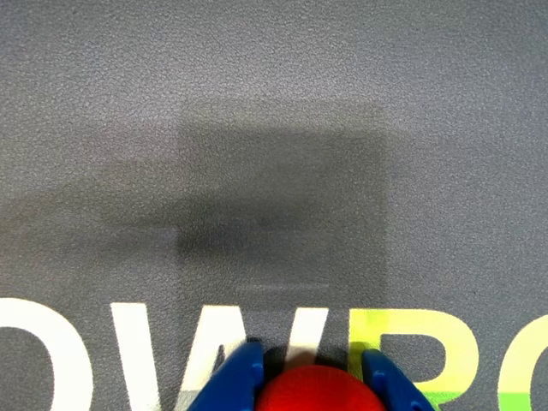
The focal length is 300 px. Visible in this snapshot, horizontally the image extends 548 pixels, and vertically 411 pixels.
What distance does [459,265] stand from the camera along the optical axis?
7.8cm

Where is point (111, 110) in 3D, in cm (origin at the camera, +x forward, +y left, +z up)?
(7.5, 4.1, 2.5)

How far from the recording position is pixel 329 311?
7.6cm

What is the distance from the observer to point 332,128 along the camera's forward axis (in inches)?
3.05

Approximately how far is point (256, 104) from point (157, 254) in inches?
1.80

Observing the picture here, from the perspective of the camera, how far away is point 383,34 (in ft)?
0.258

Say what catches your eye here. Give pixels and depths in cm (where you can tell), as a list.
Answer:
- red ball (312, 392)
- mat (274, 129): 7.7 cm

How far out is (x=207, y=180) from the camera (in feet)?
0.249

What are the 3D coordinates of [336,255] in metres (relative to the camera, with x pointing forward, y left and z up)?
(0.077, -0.016, -0.012)

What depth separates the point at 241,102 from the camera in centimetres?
7.7

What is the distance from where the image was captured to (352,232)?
0.077 metres

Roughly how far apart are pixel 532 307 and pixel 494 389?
0.079ft

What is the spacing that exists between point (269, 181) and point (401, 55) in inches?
1.90

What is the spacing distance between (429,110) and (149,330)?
91 mm

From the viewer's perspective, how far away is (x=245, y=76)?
0.077m
